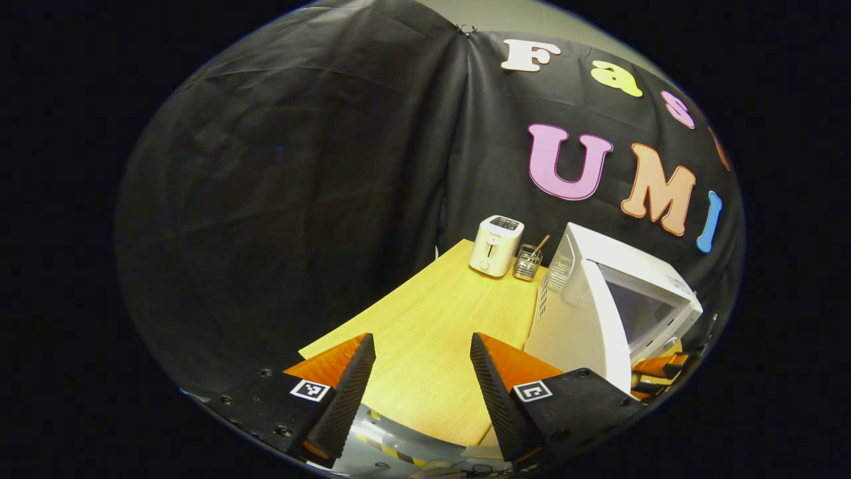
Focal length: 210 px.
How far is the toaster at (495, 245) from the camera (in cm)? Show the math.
Real size ≈ 11.9 cm
Opposite edges: (475, 238), (514, 252)
Size in pixels = √((514 - 475)² + (252 - 238)²) = 41 px
Depth = focal length × real size / size in pixels = 210 × 11.9 / 41 = 61.0 cm
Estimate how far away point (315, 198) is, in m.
0.418
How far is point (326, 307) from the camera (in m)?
0.534
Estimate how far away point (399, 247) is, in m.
0.840
